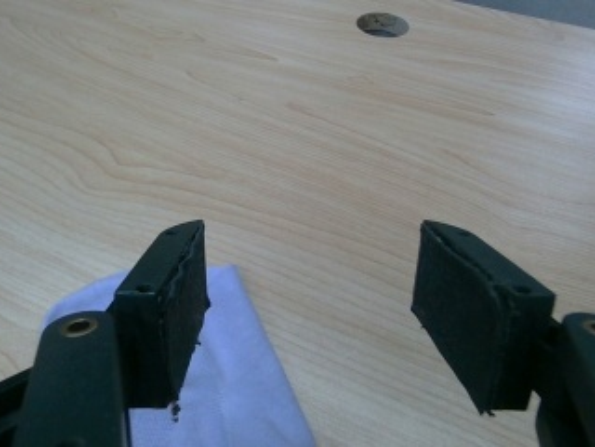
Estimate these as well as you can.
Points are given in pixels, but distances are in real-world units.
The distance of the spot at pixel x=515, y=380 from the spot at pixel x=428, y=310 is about 2.5 cm.
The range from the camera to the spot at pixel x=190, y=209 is 23.2 cm.
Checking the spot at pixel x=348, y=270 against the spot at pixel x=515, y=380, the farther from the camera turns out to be the spot at pixel x=348, y=270.
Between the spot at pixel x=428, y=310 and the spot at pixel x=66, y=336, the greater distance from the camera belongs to the spot at pixel x=428, y=310.
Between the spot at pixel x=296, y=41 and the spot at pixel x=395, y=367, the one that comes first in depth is the spot at pixel x=395, y=367.
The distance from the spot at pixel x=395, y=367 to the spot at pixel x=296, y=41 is 28.9 cm.
